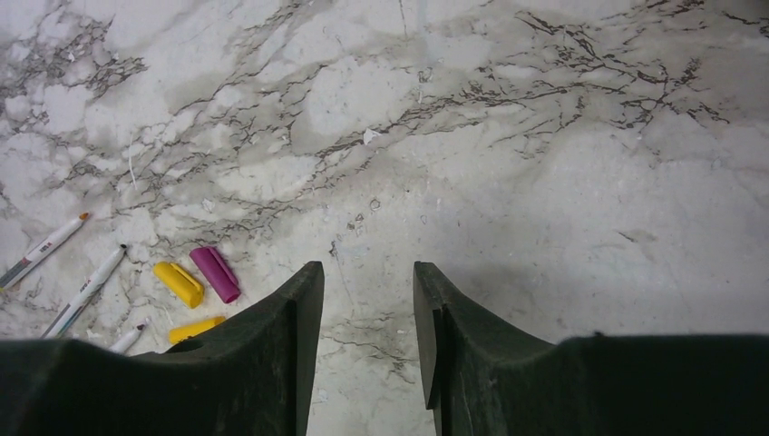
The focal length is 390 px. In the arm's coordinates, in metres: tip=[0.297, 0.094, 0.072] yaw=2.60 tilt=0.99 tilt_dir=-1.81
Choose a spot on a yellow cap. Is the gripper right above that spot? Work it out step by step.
Yellow cap: at (177, 279)
Going straight down, the gripper lands at: (419, 260)
Offset right in the picture ≈ -0.165 m
Offset up in the picture ≈ -0.015 m
Picture right, in the arm's axes = (cos(yaw), sin(yaw)) = (cos(2.60), sin(2.60)) = (-0.857, 0.516)
Picture up, in the arm's axes = (-sin(yaw), cos(yaw)) = (-0.516, -0.857)
Move = offset right * picture right + offset up * picture up = -0.165 * (-0.857, 0.516) + (-0.015) * (-0.516, -0.857) = (0.149, -0.072) m
New position = tip + move = (0.297, 0.094) + (0.149, -0.072) = (0.446, 0.022) m
Length of the move = sqrt(0.149^2 + (-0.072)^2) = 0.165 m
Lined up (within 0.02 m)? 0.165 >= 0.02, so no
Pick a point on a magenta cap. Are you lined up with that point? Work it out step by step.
Magenta cap: at (207, 258)
Going straight down, the gripper lands at: (419, 260)
Offset right in the picture ≈ -0.139 m
Offset up in the picture ≈ -0.001 m
Picture right, in the arm's axes = (cos(yaw), sin(yaw)) = (cos(2.60), sin(2.60)) = (-0.857, 0.516)
Picture up, in the arm's axes = (-sin(yaw), cos(yaw)) = (-0.516, -0.857)
Move = offset right * picture right + offset up * picture up = -0.139 * (-0.857, 0.516) + (-0.001) * (-0.516, -0.857) = (0.120, -0.071) m
New position = tip + move = (0.297, 0.094) + (0.120, -0.071) = (0.417, 0.023) m
Length of the move = sqrt(0.120^2 + (-0.071)^2) = 0.139 m
Lined up (within 0.02 m)? 0.139 >= 0.02, so no
